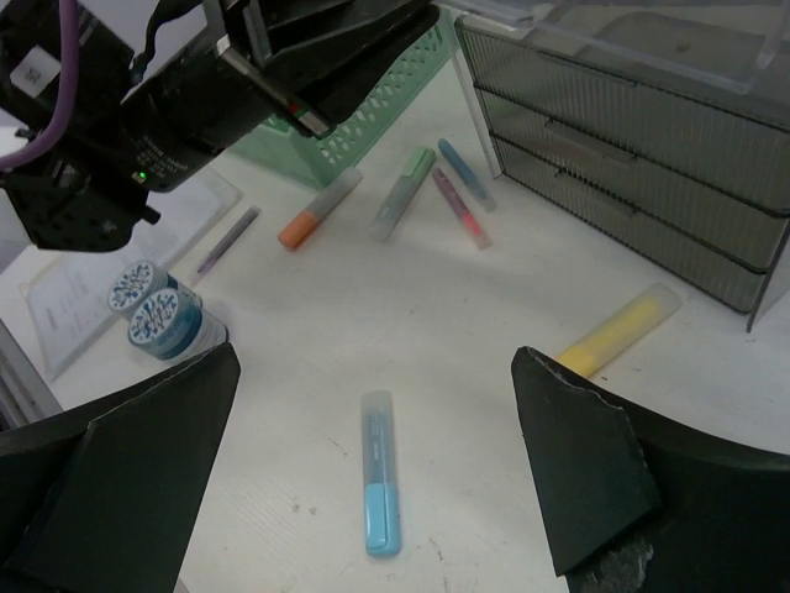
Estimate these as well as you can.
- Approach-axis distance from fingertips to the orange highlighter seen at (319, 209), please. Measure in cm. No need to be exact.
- approx. 33 cm
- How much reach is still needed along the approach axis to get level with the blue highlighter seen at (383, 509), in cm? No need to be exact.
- approx. 2 cm
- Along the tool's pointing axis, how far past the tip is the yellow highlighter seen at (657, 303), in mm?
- approx. 133 mm
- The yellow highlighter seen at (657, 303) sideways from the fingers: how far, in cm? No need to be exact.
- 19 cm right
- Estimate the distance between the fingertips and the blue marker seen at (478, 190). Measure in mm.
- approx. 353 mm
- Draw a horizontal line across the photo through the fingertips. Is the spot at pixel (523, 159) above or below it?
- above
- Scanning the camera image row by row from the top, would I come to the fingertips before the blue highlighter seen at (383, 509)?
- yes
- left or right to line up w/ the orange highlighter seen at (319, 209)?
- left
